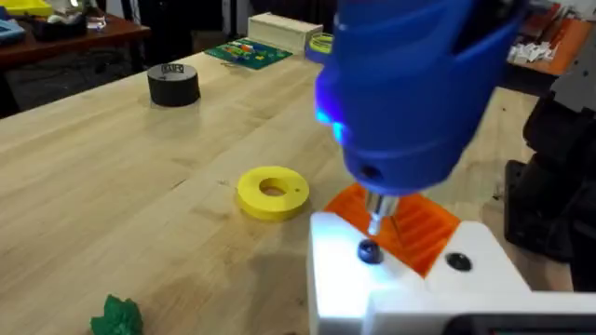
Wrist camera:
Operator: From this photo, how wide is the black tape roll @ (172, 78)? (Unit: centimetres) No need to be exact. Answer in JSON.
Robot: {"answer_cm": 8}
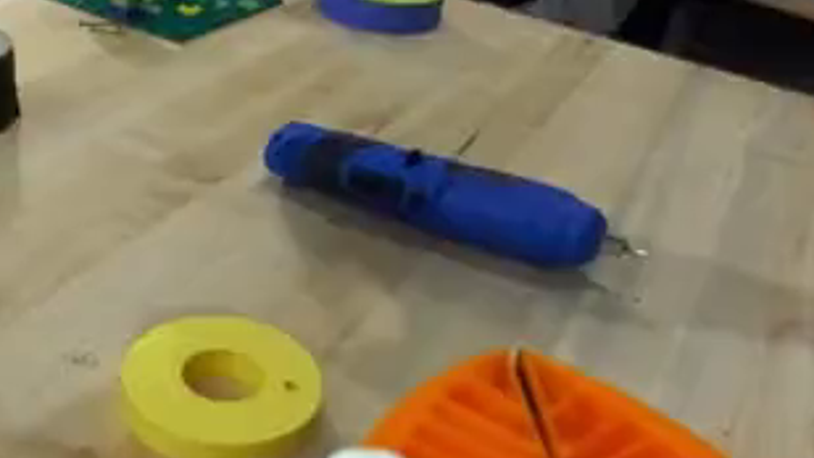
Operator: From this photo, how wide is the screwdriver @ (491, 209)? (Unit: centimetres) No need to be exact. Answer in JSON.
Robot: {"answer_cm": 4}
